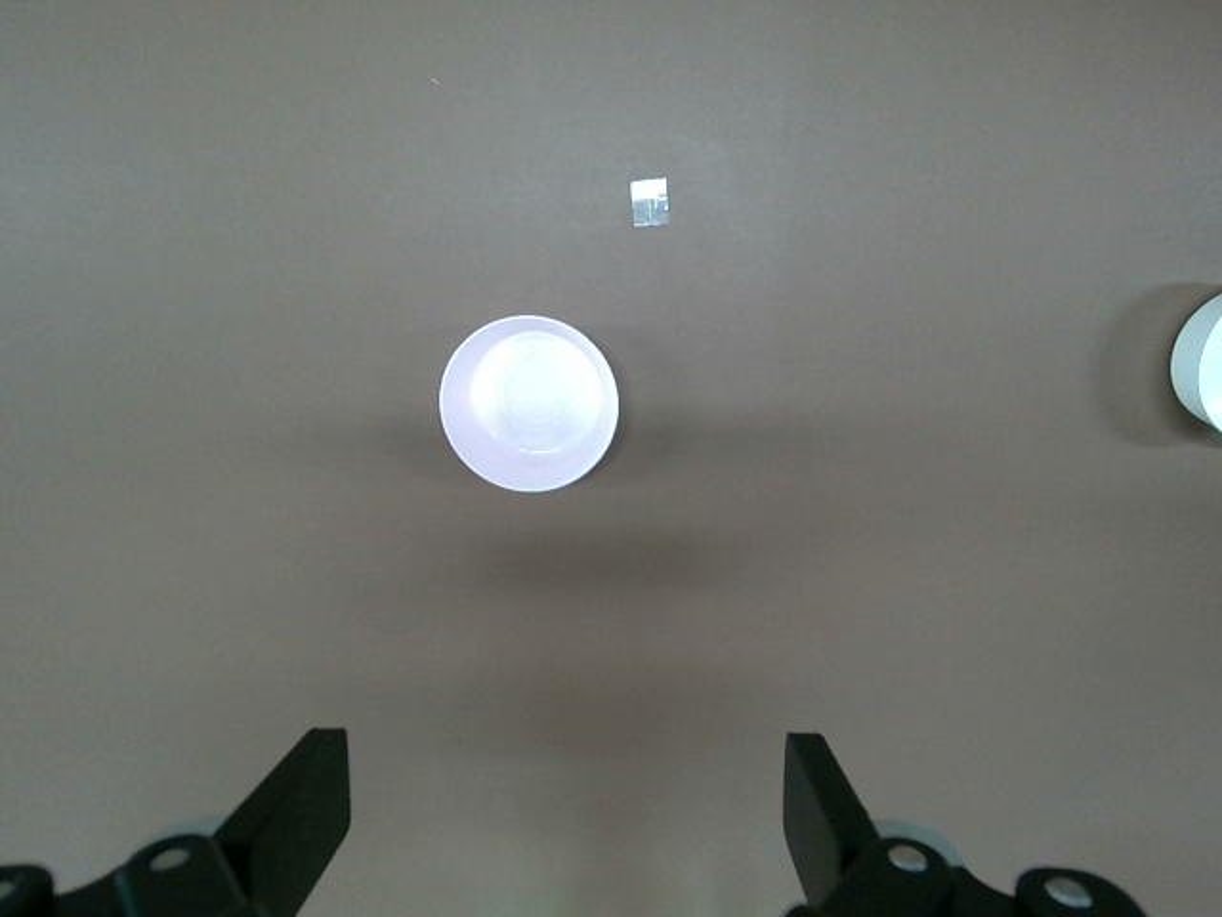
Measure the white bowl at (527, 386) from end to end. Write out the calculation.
Physical size ≈ 12.1 cm
Edge pixels: (440, 404), (617, 404)
Apparent size = 617 − 440 = 177 px
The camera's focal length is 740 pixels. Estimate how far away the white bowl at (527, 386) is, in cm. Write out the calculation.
Distance from the camera = focal length × physical size / apparent size = 740 × 12.1 / 177 = 50.6 cm
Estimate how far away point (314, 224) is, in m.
0.502
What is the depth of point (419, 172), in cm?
49.4
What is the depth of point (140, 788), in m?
0.612
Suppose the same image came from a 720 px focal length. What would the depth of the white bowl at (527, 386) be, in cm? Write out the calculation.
Distance from the camera = focal length × physical size / apparent size = 720 × 12.1 / 177 = 49.2 cm
